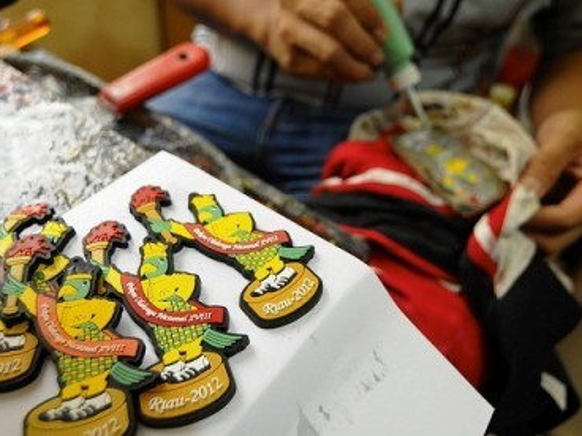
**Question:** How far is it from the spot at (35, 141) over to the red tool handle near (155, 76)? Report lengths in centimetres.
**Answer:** Close to 12.3 cm.

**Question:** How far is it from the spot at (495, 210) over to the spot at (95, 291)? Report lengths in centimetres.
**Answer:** Close to 37.1 cm.

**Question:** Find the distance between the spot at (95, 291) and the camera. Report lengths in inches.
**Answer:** That's 21.4 in.

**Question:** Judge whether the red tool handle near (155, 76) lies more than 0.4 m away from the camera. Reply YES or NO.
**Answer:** YES

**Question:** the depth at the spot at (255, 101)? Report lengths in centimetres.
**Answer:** The depth is 95.4 cm.

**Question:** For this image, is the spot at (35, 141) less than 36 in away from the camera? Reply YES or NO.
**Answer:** YES

